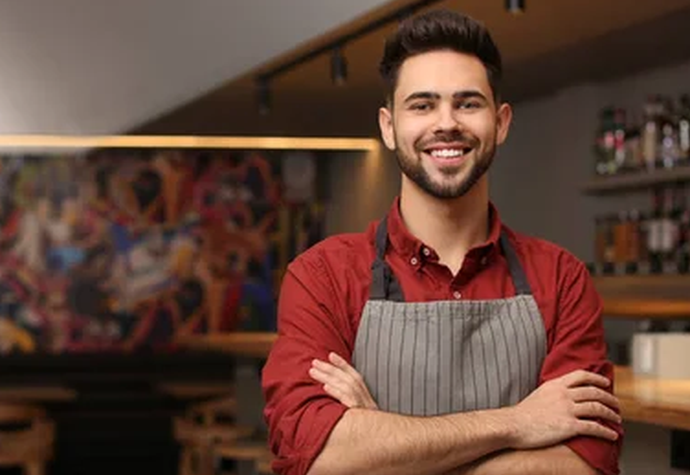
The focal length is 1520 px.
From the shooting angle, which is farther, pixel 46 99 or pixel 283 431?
pixel 46 99

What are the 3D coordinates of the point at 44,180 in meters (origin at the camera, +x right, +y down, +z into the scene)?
(-2.18, -0.41, 11.04)

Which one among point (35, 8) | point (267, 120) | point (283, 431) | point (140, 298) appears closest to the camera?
point (283, 431)

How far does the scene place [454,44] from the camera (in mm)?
2025

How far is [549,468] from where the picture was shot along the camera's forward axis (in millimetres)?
1988

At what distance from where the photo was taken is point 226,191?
37.1 feet

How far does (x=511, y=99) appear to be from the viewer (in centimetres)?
820

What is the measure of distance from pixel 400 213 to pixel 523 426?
0.36 m

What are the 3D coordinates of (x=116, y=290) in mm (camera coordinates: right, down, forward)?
(-1674, 390, 11098)

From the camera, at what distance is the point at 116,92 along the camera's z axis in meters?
5.50

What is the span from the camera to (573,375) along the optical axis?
80.1 inches

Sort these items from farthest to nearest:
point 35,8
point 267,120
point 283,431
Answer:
point 267,120, point 35,8, point 283,431

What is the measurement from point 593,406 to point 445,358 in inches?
8.1

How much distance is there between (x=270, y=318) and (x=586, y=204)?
13.5 ft

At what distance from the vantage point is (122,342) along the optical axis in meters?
11.1

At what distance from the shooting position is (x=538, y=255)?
85.6 inches

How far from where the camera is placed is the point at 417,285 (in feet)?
6.94

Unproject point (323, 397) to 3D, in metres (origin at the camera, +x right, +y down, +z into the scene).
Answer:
(-0.03, 0.21, 1.99)

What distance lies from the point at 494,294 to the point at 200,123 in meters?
4.41

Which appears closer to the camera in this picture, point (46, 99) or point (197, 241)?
point (46, 99)

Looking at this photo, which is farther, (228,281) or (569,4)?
(228,281)

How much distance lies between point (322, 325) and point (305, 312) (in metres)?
0.03

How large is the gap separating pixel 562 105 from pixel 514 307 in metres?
5.69
